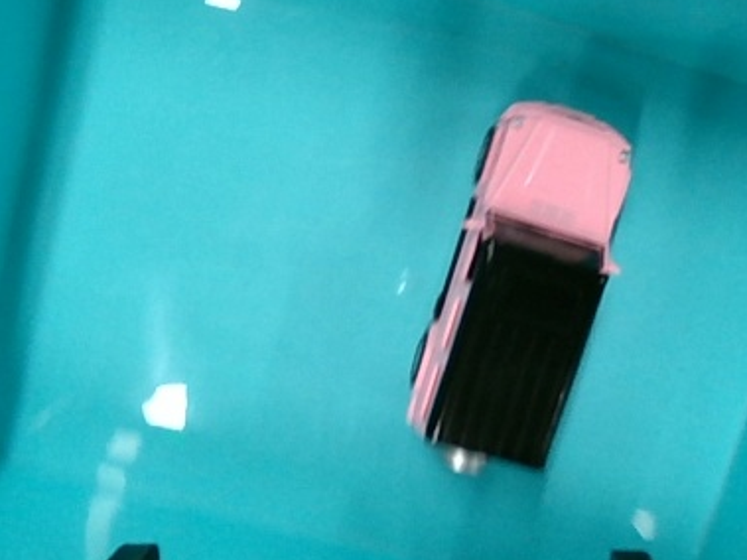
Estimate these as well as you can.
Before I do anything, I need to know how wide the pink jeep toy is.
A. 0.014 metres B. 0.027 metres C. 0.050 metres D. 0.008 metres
C.
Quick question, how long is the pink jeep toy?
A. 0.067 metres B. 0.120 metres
B.
